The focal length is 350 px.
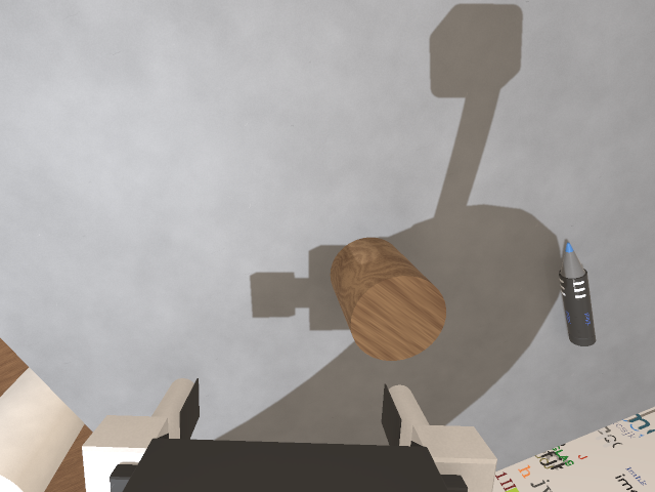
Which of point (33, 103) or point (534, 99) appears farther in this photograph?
point (534, 99)

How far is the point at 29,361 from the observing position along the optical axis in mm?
250

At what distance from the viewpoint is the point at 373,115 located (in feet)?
0.767

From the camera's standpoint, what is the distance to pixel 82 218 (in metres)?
0.222

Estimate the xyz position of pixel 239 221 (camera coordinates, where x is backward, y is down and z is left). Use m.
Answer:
(-0.242, -0.017, 0.063)

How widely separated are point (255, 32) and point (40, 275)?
222 mm

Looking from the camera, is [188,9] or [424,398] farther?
[424,398]

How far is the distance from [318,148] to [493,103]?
12.2 cm

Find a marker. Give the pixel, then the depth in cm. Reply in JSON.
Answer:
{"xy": [576, 299], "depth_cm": 29.4}

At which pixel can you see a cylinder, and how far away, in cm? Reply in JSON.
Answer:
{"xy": [386, 300], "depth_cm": 20.4}

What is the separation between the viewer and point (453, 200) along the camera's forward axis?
10.43 inches

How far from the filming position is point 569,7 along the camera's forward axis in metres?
0.233

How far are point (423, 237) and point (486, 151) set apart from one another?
74 mm

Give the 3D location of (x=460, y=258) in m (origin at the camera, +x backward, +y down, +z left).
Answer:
(-0.283, 0.010, -0.103)

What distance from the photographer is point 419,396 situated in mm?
326

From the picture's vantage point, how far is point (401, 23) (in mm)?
218

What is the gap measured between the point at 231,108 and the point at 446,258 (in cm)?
19.3

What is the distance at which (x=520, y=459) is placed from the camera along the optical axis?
377 millimetres
